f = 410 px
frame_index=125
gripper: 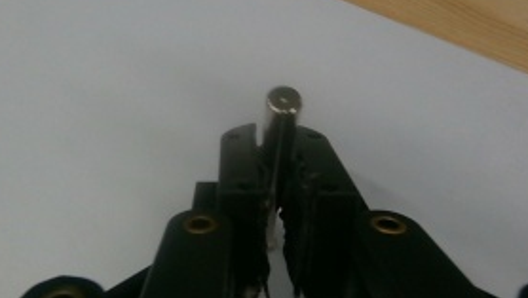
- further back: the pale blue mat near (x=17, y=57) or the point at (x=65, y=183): pale blue mat near (x=17, y=57)
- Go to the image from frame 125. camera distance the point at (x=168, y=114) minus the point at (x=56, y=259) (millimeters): 29
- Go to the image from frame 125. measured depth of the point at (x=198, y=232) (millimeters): 70
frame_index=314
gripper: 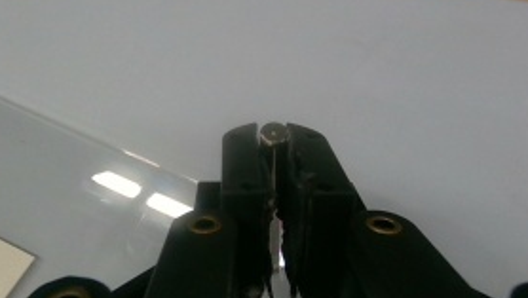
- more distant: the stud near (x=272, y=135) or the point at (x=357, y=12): point at (x=357, y=12)
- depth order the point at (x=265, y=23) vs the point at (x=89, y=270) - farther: point at (x=265, y=23)
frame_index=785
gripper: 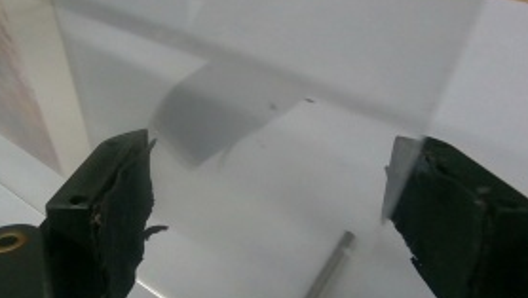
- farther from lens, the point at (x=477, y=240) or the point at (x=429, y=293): point at (x=429, y=293)
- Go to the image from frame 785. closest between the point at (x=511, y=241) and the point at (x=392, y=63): point at (x=511, y=241)
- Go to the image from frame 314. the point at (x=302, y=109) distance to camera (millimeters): 181
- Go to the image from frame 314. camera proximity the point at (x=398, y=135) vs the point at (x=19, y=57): point at (x=398, y=135)
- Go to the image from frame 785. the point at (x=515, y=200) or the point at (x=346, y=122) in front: point at (x=515, y=200)
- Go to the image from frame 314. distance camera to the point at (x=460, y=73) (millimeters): 190
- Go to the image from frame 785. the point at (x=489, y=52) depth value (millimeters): 262
